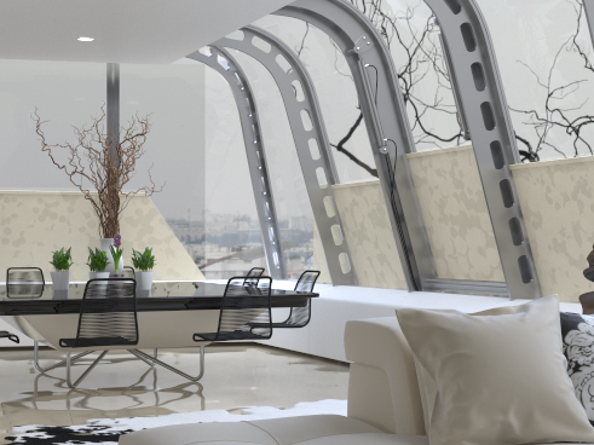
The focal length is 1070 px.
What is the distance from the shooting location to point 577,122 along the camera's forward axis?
7167 mm

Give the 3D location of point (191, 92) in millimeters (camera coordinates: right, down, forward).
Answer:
(-1150, -1429, 11938)

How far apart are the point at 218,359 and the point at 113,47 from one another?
3178mm

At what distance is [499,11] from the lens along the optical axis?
7580mm

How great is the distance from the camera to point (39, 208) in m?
12.0

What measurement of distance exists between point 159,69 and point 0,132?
1821mm

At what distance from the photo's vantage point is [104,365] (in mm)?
10207

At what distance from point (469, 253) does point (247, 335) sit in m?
1.99

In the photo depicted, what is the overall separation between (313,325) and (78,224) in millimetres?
3161

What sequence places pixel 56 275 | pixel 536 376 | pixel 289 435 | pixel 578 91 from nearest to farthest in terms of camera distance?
pixel 536 376 < pixel 289 435 < pixel 578 91 < pixel 56 275

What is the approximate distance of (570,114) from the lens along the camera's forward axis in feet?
23.7

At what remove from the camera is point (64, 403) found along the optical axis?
7.81 metres

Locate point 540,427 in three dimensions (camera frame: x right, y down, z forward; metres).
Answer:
(0.79, 0.67, 3.44)

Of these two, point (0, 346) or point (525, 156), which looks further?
point (0, 346)

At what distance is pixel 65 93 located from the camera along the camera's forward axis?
11.7 m

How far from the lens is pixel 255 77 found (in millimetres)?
11639

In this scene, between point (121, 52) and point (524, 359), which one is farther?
point (121, 52)

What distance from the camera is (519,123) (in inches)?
305

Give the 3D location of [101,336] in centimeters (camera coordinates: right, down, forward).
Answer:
(-133, 78, 740)

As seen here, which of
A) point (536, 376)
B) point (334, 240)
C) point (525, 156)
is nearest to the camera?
point (536, 376)

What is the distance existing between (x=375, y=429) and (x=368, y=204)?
6283mm

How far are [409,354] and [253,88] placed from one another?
8303mm

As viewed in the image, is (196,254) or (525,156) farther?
(196,254)
